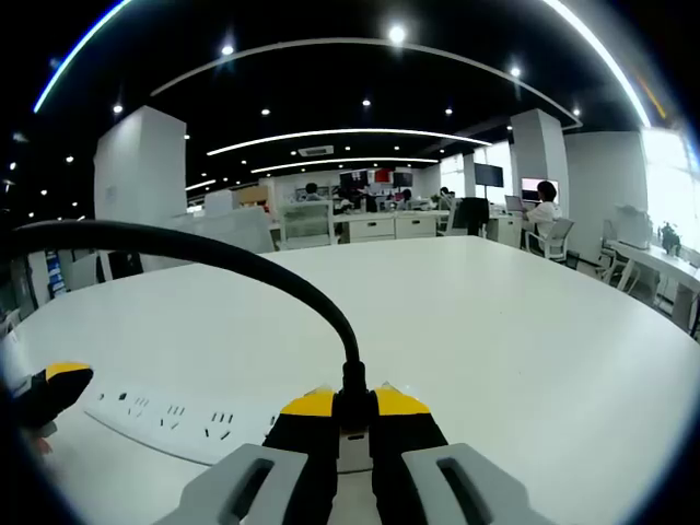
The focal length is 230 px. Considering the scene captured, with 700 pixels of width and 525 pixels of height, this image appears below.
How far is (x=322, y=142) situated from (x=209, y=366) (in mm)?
5636

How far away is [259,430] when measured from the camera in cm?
11.8

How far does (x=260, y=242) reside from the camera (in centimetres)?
94.4

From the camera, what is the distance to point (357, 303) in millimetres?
302

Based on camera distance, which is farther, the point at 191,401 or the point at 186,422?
the point at 191,401

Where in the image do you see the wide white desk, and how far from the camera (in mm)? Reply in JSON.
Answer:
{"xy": [513, 328], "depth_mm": 202}

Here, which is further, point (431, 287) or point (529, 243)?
point (529, 243)

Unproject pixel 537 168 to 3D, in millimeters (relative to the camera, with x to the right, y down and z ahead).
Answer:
(3104, -1838, 2621)

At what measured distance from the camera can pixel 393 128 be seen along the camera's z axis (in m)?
4.534

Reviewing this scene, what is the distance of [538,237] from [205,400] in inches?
123.11

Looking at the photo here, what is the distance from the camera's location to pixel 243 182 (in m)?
4.955

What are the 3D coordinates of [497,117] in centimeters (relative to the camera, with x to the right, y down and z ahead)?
(312.5, -347.8, 335.3)

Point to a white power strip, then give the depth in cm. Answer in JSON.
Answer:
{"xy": [175, 417], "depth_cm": 11.3}

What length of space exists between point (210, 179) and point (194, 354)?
6334mm

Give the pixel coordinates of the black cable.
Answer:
(258, 264)

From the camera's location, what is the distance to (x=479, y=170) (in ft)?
10.008

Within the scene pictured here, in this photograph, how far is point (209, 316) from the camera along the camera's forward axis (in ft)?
0.932

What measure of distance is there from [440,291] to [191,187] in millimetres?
6581

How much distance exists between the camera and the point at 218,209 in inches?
72.46

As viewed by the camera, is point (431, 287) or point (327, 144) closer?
point (431, 287)

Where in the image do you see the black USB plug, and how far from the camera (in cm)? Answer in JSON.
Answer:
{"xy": [353, 415], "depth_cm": 9.8}
